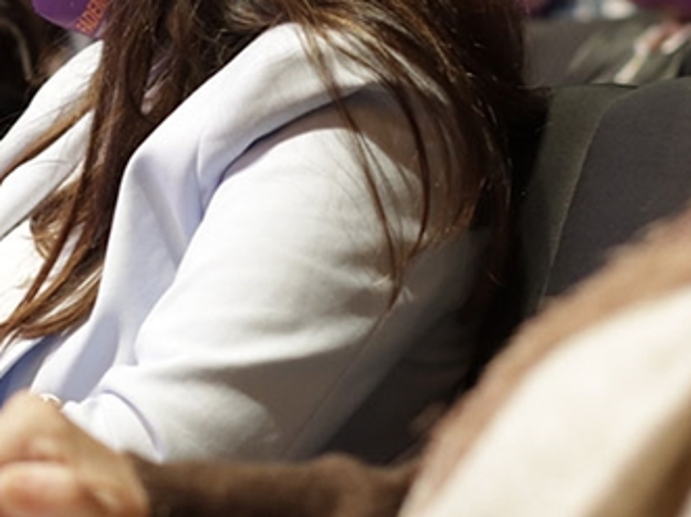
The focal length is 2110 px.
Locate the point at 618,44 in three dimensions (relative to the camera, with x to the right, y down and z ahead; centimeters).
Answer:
(39, -31, 309)

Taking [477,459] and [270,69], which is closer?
[477,459]

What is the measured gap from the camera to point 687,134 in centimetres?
155

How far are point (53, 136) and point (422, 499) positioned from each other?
3.30 feet

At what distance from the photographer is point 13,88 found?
2.49m

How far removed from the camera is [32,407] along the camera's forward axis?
1039 millimetres

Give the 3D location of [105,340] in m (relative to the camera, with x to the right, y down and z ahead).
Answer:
(-0.19, 0.07, 1.67)

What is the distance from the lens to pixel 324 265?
153cm

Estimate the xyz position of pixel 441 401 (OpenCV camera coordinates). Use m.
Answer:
(0.07, 0.11, 1.67)

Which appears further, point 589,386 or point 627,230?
point 627,230

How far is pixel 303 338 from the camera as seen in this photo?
1.52 m

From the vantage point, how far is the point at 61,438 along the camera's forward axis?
1.03 metres

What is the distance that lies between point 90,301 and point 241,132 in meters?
0.23

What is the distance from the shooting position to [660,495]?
2.76ft

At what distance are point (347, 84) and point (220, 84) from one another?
0.32 ft

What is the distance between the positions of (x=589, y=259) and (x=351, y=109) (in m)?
0.21

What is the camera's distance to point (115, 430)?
149 cm

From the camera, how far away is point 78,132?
1871 millimetres

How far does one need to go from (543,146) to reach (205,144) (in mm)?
299

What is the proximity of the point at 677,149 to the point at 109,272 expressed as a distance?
0.44 meters

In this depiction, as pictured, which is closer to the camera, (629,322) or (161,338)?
(629,322)
